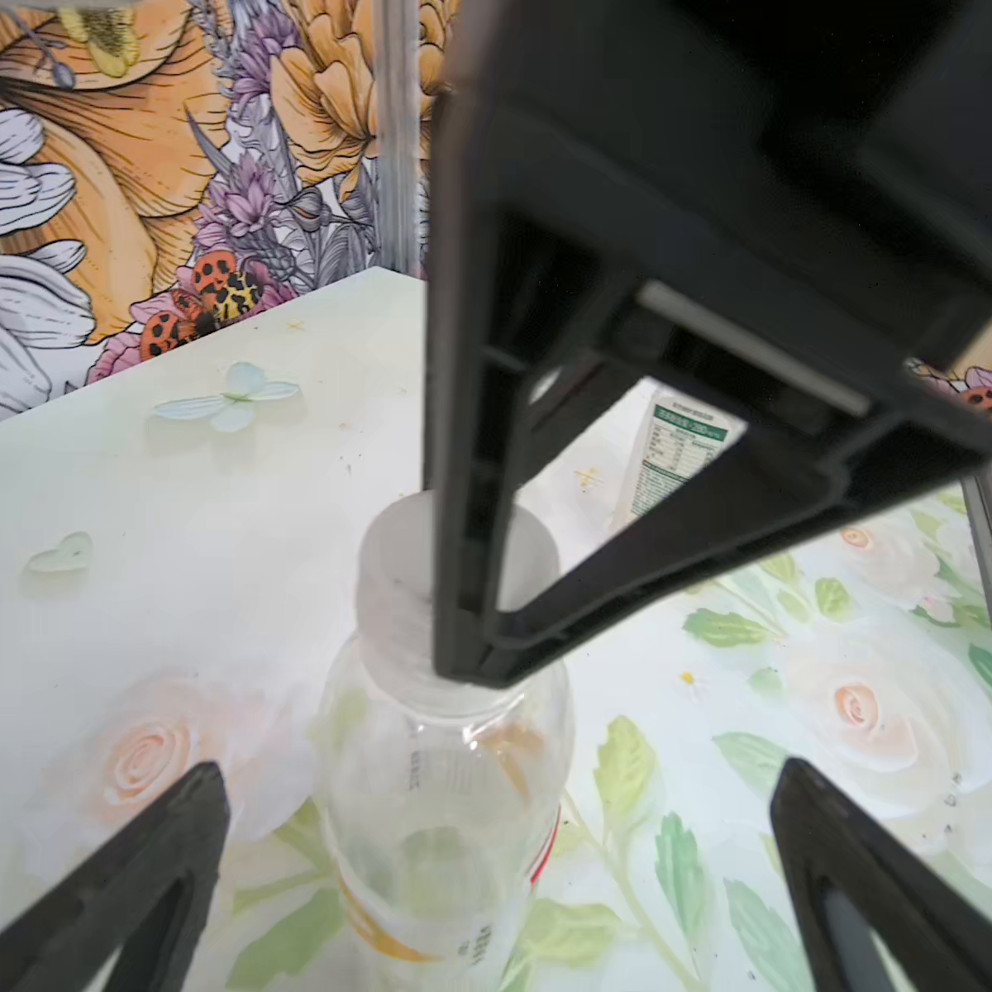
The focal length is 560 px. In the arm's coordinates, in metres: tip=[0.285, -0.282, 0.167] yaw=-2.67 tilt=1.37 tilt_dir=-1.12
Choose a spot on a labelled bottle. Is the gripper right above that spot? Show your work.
Labelled bottle: at (450, 924)
Going straight down, the gripper lands at: (508, 794)
Offset right in the picture: about -0.009 m
Offset up in the picture: about -0.001 m
Picture right, in the arm's axes = (cos(yaw), sin(yaw)) = (cos(-2.67), sin(-2.67)) = (-0.891, -0.454)
Picture up, in the arm's axes = (-sin(yaw), cos(yaw)) = (0.454, -0.891)
Move = offset right * picture right + offset up * picture up = -0.009 * (-0.891, -0.454) + (-0.001) * (0.454, -0.891) = (0.008, 0.005) m
New position = tip + move = (0.285, -0.282) + (0.008, 0.005) = (0.293, -0.277) m
Distance to move = sqrt(0.008^2 + 0.005^2) = 0.009 m
Lined up (within 0.02 m)? 0.009 < 0.02, so yes
